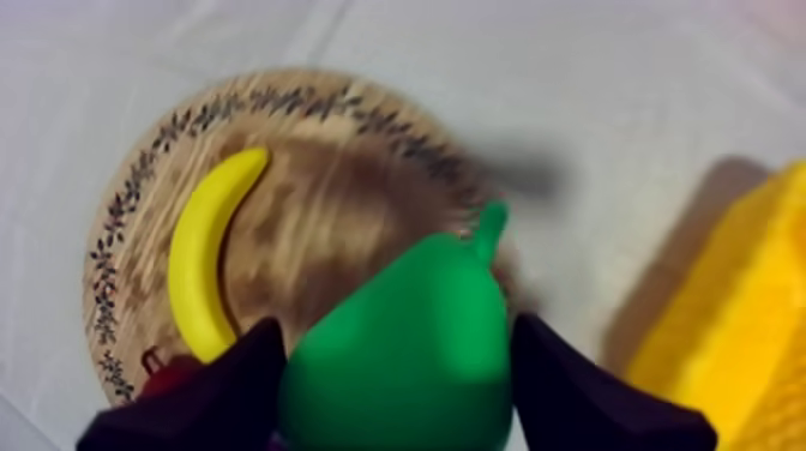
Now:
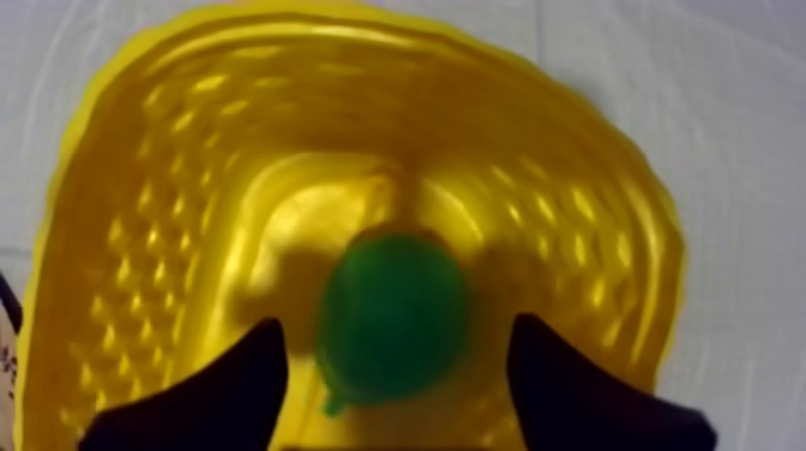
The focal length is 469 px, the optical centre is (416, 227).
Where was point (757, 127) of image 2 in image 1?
out of view
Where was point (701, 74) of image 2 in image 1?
out of view
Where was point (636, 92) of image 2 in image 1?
out of view
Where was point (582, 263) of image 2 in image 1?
out of view
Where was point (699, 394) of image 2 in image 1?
out of view
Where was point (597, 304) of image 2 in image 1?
out of view
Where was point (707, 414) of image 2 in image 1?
out of view
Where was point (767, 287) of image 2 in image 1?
out of view
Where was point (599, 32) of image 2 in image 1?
out of view
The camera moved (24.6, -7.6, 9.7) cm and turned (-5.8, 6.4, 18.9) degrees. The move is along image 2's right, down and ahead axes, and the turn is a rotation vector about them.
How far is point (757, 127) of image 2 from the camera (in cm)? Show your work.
Match in image 1: out of view, so can't triangulate
Estimated depth ≈ 22.9 cm
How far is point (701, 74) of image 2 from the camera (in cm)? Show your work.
Match in image 1: out of view, so can't triangulate
Estimated depth ≈ 22.6 cm
